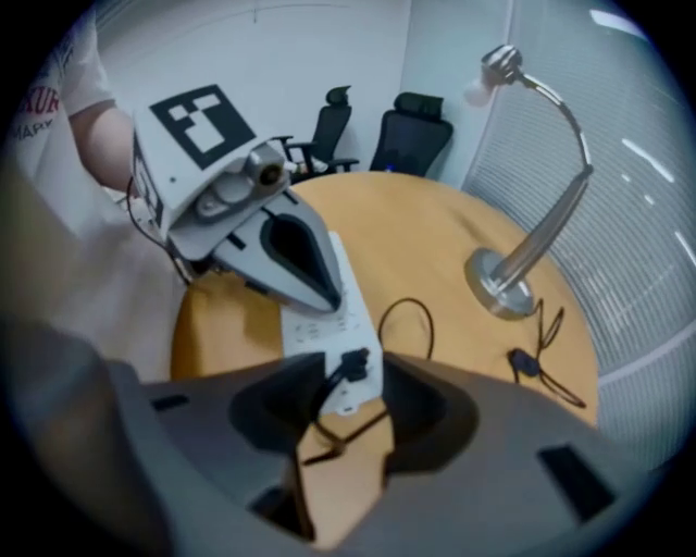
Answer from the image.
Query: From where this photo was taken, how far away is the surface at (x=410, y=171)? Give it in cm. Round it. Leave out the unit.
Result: 93
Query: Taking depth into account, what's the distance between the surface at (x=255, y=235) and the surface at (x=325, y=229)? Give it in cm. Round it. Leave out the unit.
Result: 7
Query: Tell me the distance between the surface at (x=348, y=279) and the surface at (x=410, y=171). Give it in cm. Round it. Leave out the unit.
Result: 106
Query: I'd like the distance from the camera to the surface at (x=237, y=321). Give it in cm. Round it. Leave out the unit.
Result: 18
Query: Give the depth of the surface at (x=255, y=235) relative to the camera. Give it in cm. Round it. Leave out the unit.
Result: 10
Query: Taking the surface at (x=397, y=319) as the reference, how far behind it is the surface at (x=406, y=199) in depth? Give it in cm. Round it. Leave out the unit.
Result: 22
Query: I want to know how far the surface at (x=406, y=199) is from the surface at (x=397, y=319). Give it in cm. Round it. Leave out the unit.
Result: 36
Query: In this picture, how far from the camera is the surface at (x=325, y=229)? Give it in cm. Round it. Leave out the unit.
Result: 15
